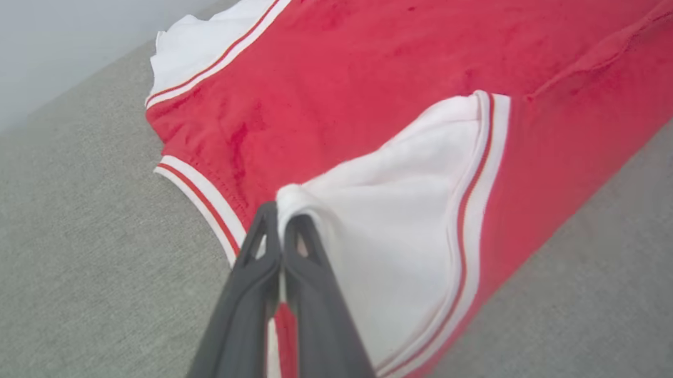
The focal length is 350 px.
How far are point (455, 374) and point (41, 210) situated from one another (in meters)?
0.293

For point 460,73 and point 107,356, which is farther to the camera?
point 460,73

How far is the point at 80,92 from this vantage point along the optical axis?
0.325 meters

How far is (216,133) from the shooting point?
23.6 cm

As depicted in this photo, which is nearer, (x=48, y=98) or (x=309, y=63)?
(x=309, y=63)

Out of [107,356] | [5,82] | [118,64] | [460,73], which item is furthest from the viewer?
[5,82]

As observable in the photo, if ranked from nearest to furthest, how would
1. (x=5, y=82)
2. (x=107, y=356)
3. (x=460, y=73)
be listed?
(x=107, y=356) < (x=460, y=73) < (x=5, y=82)

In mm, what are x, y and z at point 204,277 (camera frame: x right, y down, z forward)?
(-75, 51, 194)

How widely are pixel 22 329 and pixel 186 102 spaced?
18.7cm

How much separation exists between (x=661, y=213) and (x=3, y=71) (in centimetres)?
67.3

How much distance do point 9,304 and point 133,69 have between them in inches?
9.12

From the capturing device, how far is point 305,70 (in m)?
0.267

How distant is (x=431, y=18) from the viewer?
11.28 inches

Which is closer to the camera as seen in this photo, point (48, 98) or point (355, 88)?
point (355, 88)

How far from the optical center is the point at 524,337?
6.79 inches

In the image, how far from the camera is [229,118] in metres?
0.245

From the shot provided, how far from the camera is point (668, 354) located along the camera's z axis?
0.545 ft

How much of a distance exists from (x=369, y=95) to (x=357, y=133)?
0.034m

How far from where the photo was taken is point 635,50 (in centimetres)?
24.2

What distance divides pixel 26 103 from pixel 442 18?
0.553 metres

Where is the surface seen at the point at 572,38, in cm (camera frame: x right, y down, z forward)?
(16.3, -10.5, 25.3)

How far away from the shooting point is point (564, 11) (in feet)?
0.883

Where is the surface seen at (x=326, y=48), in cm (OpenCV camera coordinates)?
(-0.8, -11.3, 28.0)
